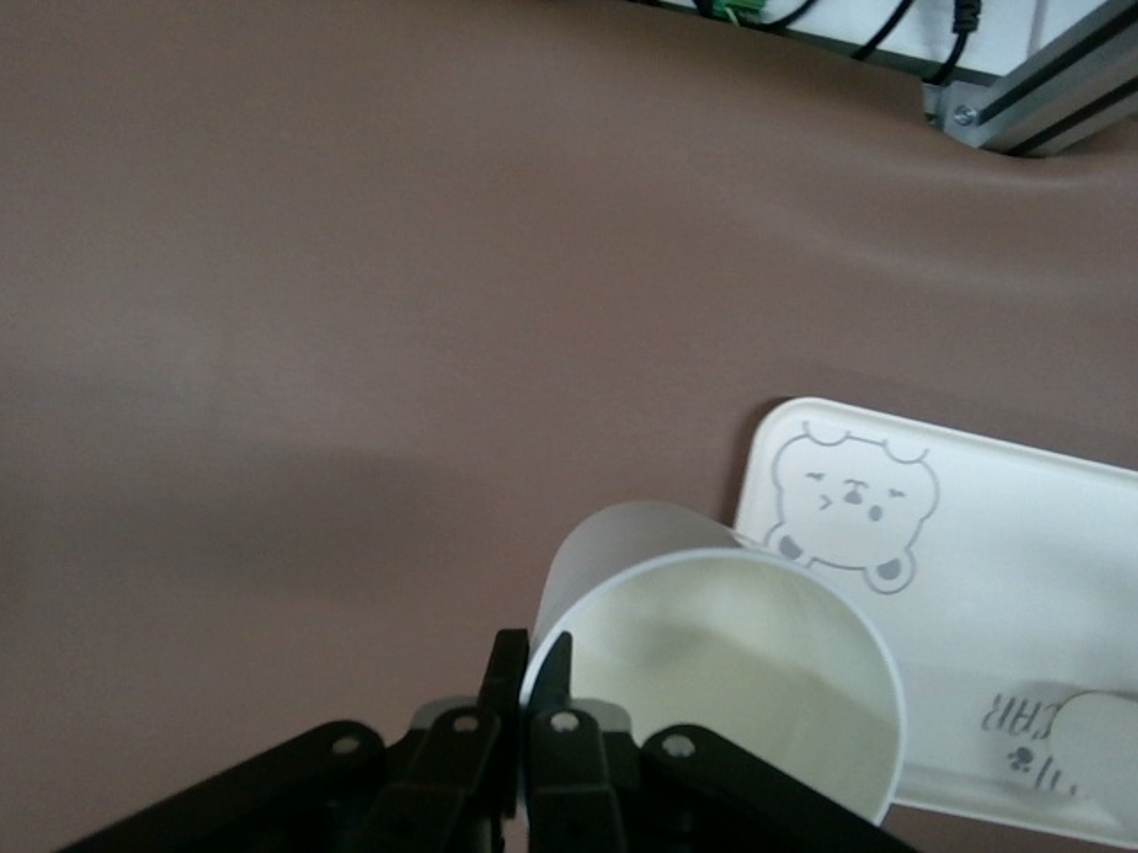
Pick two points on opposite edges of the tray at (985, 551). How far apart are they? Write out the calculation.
Physical size ≈ 22.3 cm
Edges: (912, 806), (985, 438)
Size in the image = sqrt((985 - 912)^2 + (806 - 438)^2) = 375 px
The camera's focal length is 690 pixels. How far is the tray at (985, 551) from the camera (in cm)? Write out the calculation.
Depth = focal length * physical size / size in the image = 690 * 22.3 / 375 = 41.0 cm
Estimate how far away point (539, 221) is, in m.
0.39
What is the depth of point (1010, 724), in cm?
41.1
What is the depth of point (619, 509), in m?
0.20
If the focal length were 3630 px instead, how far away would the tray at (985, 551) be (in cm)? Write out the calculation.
Depth = focal length * physical size / size in the image = 3630 * 22.3 / 375 = 215.9 cm
